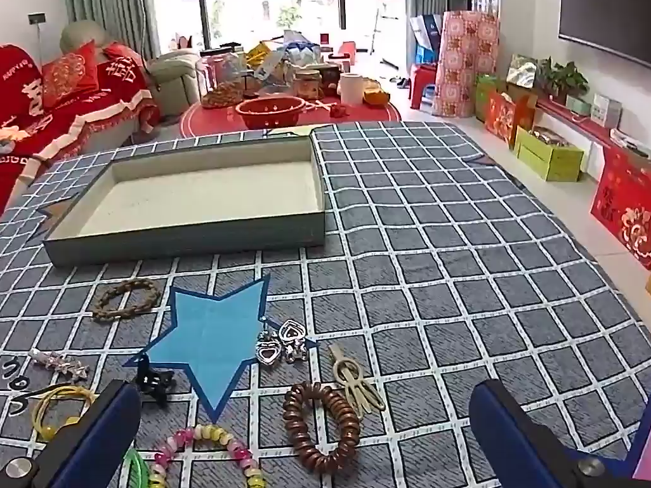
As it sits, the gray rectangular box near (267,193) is four centimetres tall.
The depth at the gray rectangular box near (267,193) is forty-four centimetres.
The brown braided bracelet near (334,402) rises two centimetres from the table.
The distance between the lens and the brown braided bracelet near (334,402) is twenty-two centimetres.
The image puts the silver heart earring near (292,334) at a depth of twenty-seven centimetres.
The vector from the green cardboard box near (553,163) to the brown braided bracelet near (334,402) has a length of one hundred ninety-eight centimetres.
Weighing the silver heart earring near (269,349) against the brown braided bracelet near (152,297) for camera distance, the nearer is the silver heart earring.
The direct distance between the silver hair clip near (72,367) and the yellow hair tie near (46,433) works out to six centimetres.
